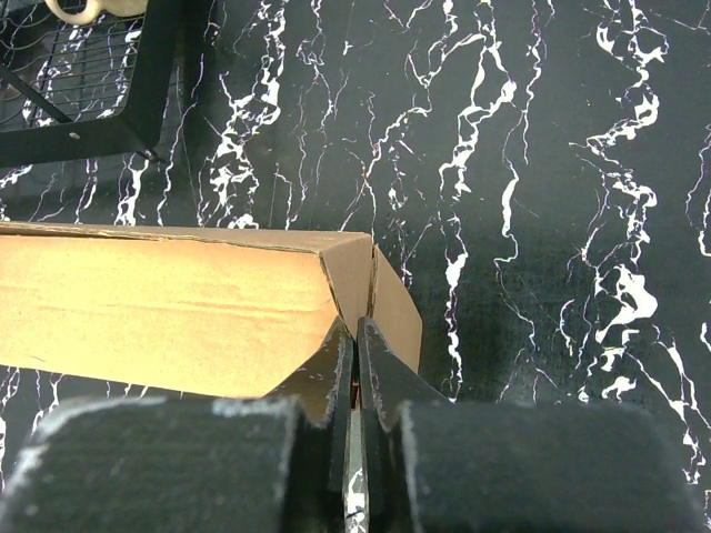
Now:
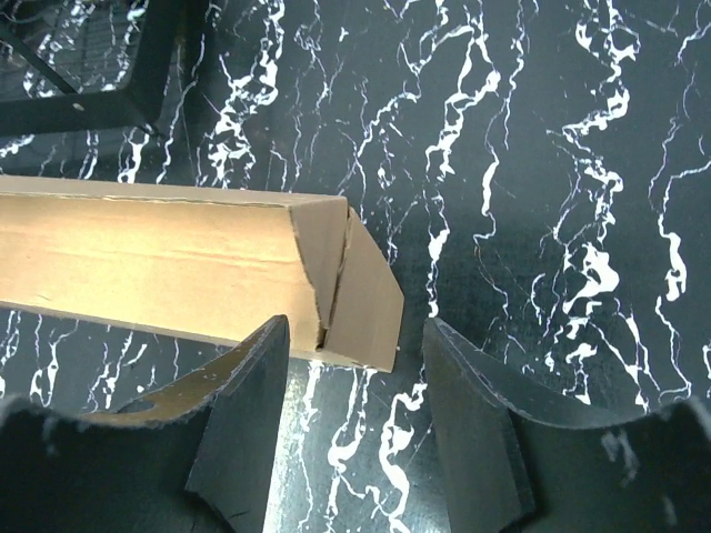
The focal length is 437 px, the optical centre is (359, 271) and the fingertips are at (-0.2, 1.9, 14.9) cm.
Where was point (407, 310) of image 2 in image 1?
[425, 343]
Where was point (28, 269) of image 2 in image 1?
[19, 326]
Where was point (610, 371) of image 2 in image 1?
[652, 407]
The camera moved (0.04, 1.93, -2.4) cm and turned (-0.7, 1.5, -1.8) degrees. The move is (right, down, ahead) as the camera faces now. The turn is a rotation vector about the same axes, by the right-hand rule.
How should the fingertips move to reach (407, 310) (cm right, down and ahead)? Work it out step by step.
In image 1: (425, 343)
Lens distortion: small
Corrected for the turn = (425, 343) rotated by (0.7, -1.5, 1.8) degrees = (411, 339)
Disparity in y = 339 − 310 = 29 px
Pixels from centre = 339 − 271 = 68 px
Depth = (focal length × move down − pixels from centre × move ahead) ÷ disparity = (437 × 1.93 − 68 × (-2.4)) ÷ 29 = (843.41 − (-163.2)) ÷ 29 = 1006.61 ÷ 29 = 34.7 cm
Right of the camera = (x − centre x) × depth ÷ focal length = (407 − 359) × 34.7 ÷ 437 = 3.8 cm
Down from the camera = (y − centre y) × depth ÷ focal length = (310 − 271) × 34.7 ÷ 437 = 3.1 cm
Offset = (right, down, depth) − fingertips = (3.8, 3.1, 34.7) − (-0.2, 1.9, 14.9) = (4.0, 1.2, 19.8) cm
If I closed now, would that point be between the fingertips? no
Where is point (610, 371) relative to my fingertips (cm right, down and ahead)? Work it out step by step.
In image 1: (652, 407)
Lens distortion: small
Corrected for the turn = (652, 407) rotated by (0.7, -1.5, 1.8) degrees = (630, 408)
Disparity in y = 408 − 371 = 37 px
Pixels from centre = 408 − 271 = 137 px
Depth = (focal length × move down − pixels from centre × move ahead) ÷ disparity = (437 × 1.93 − 137 × (-2.4)) ÷ 37 = (843.41 − (-328.8)) ÷ 37 = 1172.21 ÷ 37 = 31.7 cm
Right of the camera ≈ 18.5 cm
Down from the camera ≈ 7.3 cm
Offset = (right, down, depth) − fingertips = (18.5, 7.3, 31.7) − (-0.2, 1.9, 14.9) = (18.7, 5.4, 16.8) cm
If I closed now, would that point be between the fingertips? no
